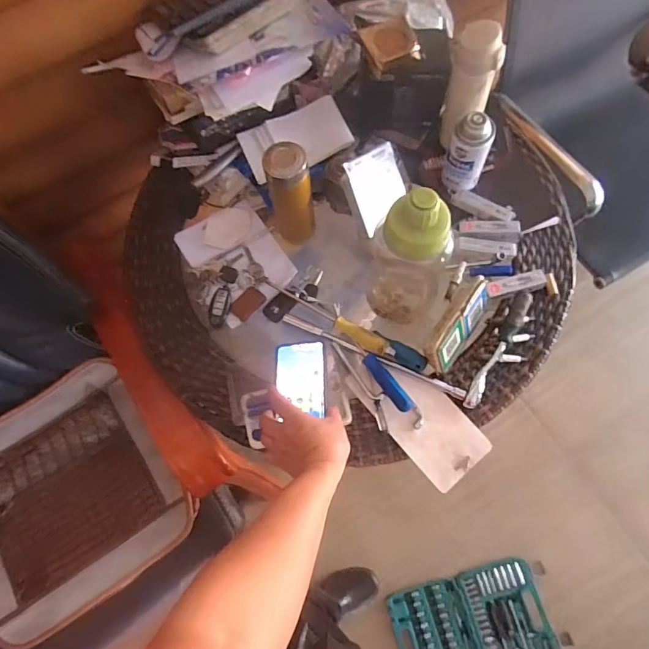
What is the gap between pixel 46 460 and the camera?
945 mm

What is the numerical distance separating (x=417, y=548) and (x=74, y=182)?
132.8 cm

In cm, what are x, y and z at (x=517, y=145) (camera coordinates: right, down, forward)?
(36.3, -33.7, 83.7)

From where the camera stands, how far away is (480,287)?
659mm

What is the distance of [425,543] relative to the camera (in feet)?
4.358

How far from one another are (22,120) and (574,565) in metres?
1.724

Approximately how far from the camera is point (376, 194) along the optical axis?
0.739 m

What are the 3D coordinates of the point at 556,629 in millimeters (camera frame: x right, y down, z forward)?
(641, 843, 1232)

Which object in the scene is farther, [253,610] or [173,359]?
[173,359]

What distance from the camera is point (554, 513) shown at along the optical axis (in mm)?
1310

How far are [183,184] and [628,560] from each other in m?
1.541

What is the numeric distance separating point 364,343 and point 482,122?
38.7 cm

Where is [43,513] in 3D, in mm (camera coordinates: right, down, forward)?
(-574, 388, 911)

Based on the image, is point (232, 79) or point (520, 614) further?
point (520, 614)

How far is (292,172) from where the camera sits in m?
0.642

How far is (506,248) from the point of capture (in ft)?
2.460

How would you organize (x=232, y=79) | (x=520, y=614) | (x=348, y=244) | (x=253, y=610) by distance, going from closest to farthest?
(x=253, y=610)
(x=232, y=79)
(x=348, y=244)
(x=520, y=614)

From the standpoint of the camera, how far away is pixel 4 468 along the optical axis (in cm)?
93.6

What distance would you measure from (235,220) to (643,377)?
1.465 meters

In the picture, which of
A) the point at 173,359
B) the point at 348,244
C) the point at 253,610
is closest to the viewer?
the point at 253,610

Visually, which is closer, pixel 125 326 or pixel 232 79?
pixel 232 79

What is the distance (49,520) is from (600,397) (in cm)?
162.9

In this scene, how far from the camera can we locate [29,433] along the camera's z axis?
0.951 m
